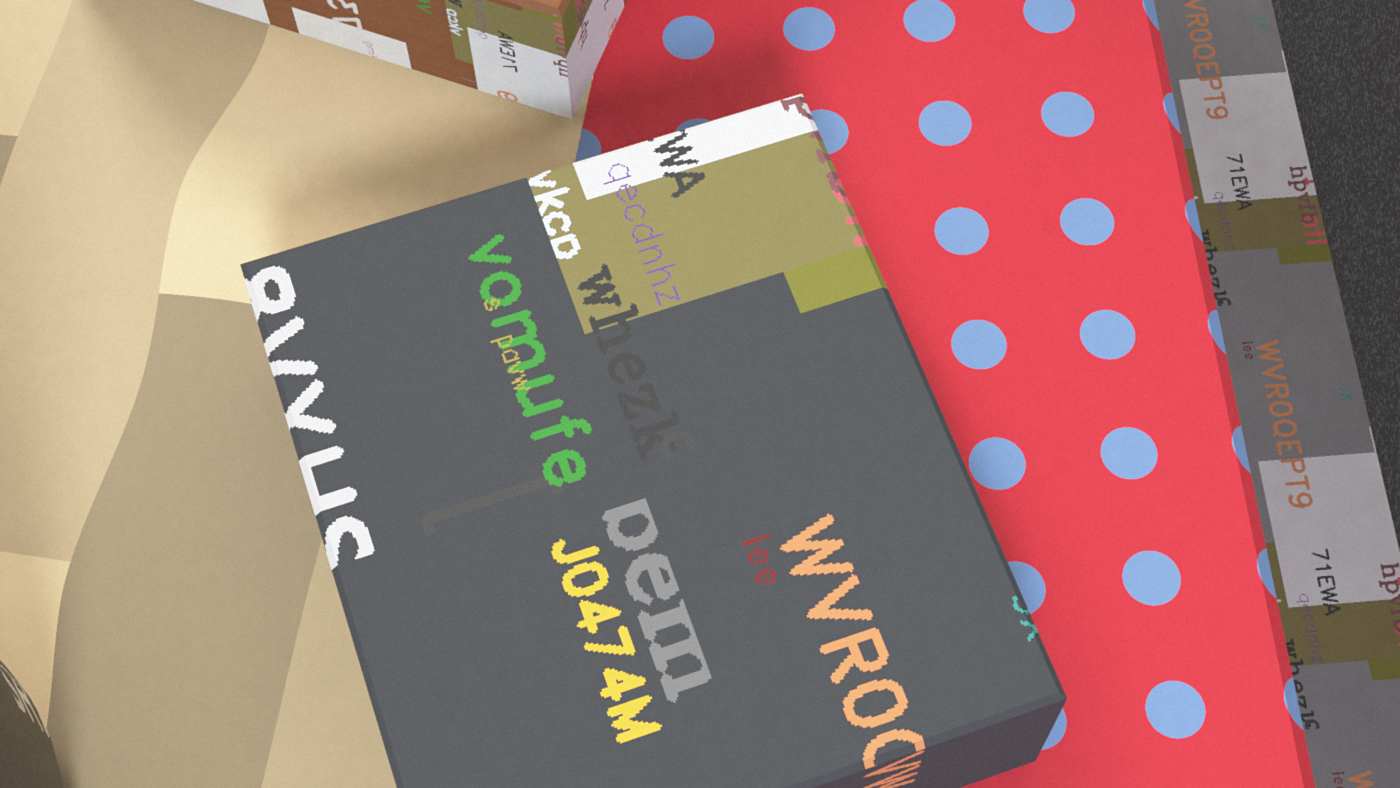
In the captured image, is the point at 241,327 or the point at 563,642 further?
the point at 241,327

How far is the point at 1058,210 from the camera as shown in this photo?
29.4 cm

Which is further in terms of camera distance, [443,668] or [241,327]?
[241,327]

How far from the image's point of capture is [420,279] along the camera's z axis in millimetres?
259

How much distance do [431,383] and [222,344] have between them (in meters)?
0.04

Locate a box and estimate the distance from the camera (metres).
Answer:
(649,484), 0.248 metres

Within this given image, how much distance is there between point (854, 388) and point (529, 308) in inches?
1.55

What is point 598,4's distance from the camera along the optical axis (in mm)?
292

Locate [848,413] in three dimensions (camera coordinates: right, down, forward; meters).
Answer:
(0.017, 0.002, 0.251)

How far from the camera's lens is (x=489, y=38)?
28.8 cm

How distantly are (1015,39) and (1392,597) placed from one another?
89.8cm

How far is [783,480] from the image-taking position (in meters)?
0.25

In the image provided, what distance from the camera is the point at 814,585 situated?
24.3cm

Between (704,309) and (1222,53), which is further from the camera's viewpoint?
(1222,53)

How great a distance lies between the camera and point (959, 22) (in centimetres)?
30.6

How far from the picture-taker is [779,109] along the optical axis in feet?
0.88

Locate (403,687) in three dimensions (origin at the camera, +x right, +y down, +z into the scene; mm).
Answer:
(-32, 32, 238)

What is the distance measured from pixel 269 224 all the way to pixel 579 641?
0.280ft
